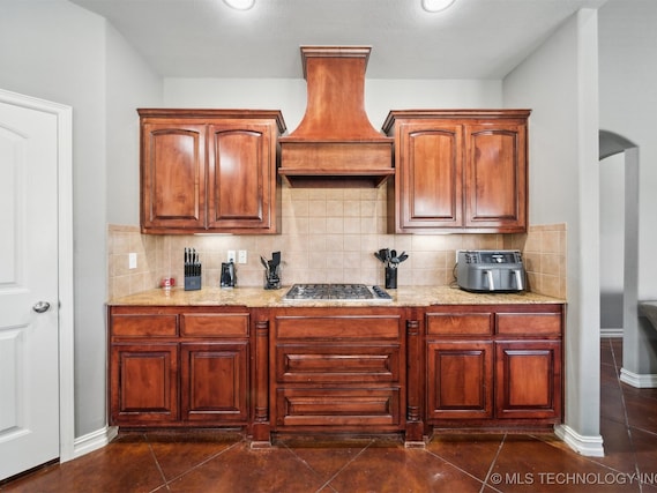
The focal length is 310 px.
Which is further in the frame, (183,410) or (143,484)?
(183,410)

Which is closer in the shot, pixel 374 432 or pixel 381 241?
pixel 374 432

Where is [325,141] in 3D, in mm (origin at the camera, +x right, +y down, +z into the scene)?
(-23, -742, 2194)

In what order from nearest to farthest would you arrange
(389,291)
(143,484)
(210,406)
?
1. (143,484)
2. (210,406)
3. (389,291)

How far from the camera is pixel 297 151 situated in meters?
2.22

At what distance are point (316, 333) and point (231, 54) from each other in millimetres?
2206

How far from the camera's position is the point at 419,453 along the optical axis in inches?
75.6

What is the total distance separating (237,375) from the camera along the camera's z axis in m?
2.04

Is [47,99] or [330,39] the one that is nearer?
[47,99]

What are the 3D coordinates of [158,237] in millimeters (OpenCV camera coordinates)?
(-1445, -78, 2665)

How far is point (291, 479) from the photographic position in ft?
5.61

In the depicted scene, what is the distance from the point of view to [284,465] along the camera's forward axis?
1.82m

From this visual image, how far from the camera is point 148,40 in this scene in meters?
2.27

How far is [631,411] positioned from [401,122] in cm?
284

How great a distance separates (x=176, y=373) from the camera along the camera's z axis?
204 centimetres

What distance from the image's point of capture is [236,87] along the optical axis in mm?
2762

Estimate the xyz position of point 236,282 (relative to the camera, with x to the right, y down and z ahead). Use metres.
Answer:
(-0.80, 0.31, 2.71)

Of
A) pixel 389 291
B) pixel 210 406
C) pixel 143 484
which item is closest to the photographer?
pixel 143 484

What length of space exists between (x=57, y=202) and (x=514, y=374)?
3.07 m

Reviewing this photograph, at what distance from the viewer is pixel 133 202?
2303mm

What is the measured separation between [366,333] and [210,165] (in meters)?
1.66

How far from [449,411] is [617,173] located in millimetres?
4327

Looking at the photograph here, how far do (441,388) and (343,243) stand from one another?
1349mm
